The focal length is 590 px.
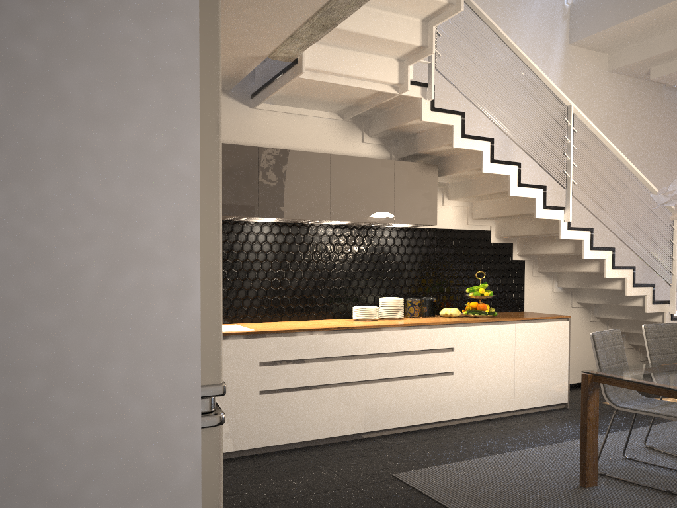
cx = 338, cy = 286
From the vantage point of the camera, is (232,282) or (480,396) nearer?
(232,282)

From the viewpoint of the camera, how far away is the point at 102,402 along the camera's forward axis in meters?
0.45

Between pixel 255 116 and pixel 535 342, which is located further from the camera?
pixel 535 342

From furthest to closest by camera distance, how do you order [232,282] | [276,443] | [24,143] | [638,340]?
[638,340] → [232,282] → [276,443] → [24,143]

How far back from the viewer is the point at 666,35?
5971 mm

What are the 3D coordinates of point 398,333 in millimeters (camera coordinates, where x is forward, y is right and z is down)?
(4680, 478, 374)

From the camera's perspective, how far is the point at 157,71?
47 cm

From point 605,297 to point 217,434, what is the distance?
20.3 ft

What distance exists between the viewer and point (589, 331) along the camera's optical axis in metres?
6.58

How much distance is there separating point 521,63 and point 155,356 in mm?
4939

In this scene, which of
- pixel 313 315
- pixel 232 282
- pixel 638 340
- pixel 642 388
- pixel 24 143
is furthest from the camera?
pixel 638 340

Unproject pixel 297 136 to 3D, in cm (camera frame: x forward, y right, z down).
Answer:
(489, -35, -125)

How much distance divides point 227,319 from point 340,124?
6.39 ft

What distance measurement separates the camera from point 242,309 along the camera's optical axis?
15.4 ft

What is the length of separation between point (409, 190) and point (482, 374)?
1.72 metres

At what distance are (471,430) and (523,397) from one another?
0.78m

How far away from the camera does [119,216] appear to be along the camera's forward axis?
456mm

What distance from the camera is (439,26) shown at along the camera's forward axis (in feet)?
14.3

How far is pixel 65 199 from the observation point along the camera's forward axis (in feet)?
1.44

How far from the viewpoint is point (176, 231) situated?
476 millimetres

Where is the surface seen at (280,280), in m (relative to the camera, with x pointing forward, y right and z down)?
(4.84, -0.48, -0.05)

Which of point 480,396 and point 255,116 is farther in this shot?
point 480,396

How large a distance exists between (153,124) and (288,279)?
4416 mm
